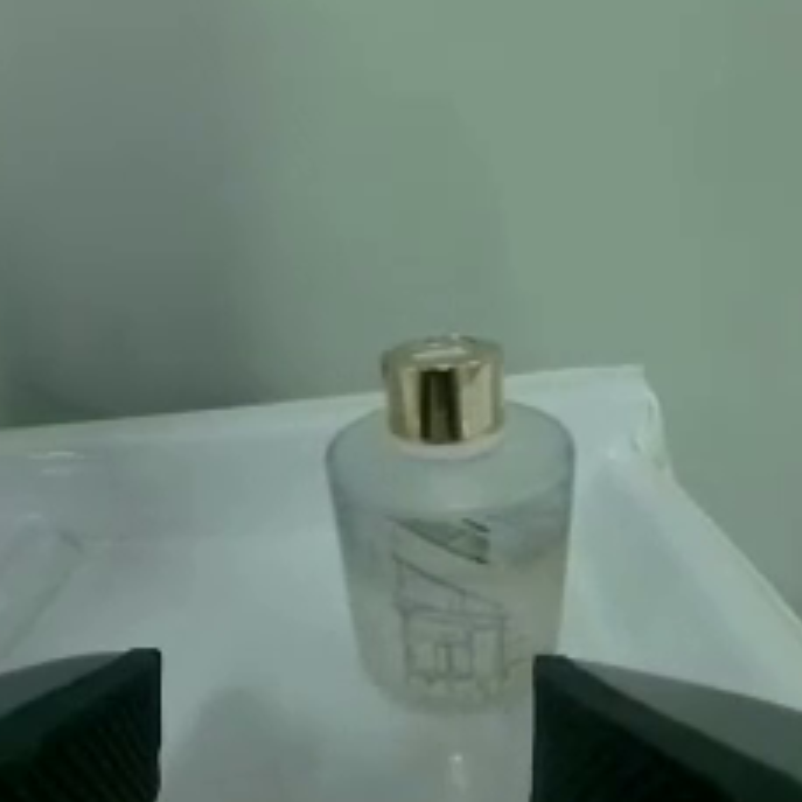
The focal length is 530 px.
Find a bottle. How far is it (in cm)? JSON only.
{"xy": [443, 534], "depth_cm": 12.4}
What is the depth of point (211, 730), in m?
0.144
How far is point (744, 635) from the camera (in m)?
0.133
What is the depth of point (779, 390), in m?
0.340
